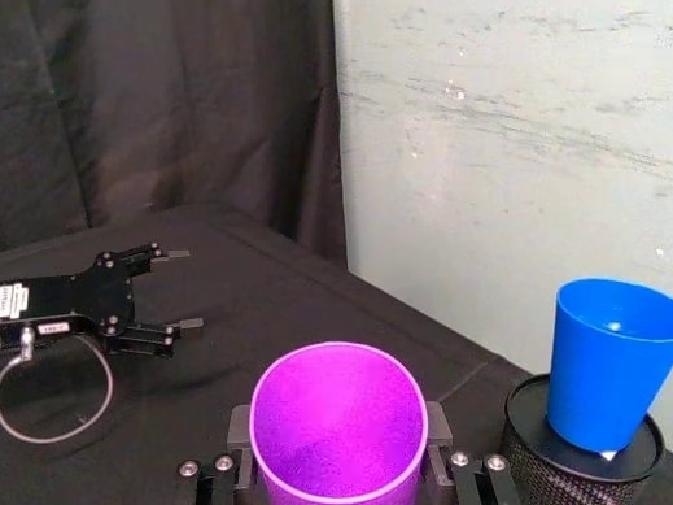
For this image, determine the depth of the blue cup at (604, 356).
(A) 15.1 in (B) 9.8 in
B
Length of the blue cup at (604, 356) (longest side)?
(A) 1.7 in (B) 3.7 in
B
